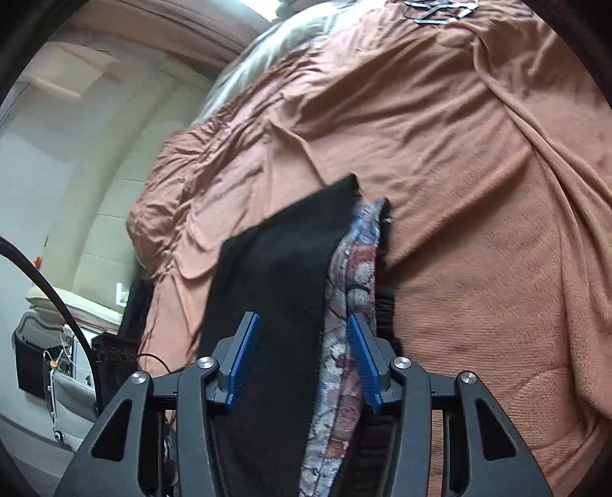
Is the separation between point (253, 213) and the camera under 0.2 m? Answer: nope
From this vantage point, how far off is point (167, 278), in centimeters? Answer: Somewhere near 59.3 cm.
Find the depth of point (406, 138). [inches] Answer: Somewhere near 7.7 in.
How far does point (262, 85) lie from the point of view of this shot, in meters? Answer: Somewhere near 0.634 m.
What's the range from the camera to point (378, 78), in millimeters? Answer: 229 mm or so.
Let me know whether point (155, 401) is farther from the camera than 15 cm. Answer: nope
